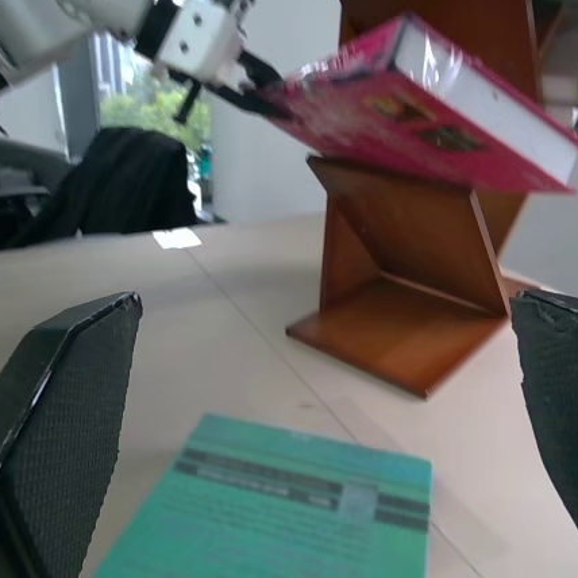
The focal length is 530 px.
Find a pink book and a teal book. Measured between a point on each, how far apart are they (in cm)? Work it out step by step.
Pink book: pixel (401, 101), depth ≈ 28.4 cm
Teal book: pixel (254, 500), depth ≈ 30.1 cm
Offset in the image plane ≈ 23.5 cm
Depth offset = 30.1 - 28.4 = 1.7 cm
Distance = sqrt(offset in the image plane^2 + depth offset^2) = sqrt(23.5^2 + 1.7^2) = 23.6 cm
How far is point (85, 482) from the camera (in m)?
0.075
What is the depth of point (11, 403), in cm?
6.5
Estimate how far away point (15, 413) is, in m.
0.063
